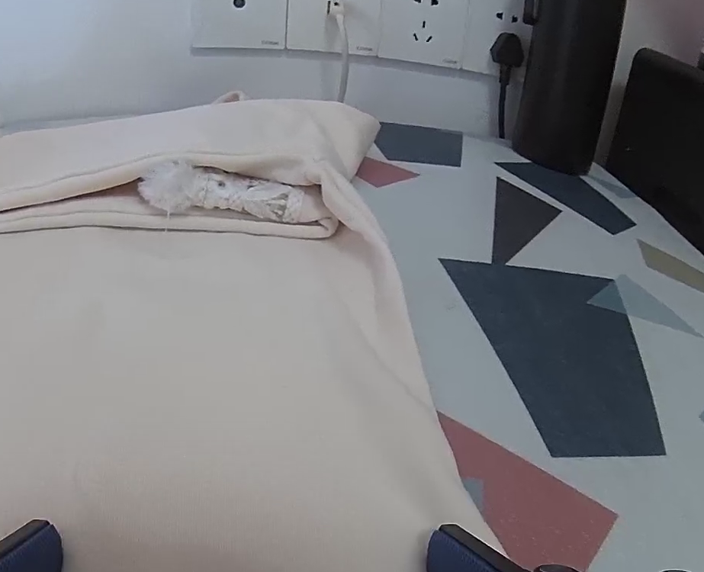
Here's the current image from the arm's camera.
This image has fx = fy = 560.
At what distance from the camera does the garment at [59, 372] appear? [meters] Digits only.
0.183

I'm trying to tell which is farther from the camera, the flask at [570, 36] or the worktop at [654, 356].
flask

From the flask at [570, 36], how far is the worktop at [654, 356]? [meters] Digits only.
0.314

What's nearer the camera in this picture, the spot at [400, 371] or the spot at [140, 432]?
spot at [140, 432]

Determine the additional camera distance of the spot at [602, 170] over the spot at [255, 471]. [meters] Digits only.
0.387

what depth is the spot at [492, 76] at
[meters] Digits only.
0.537

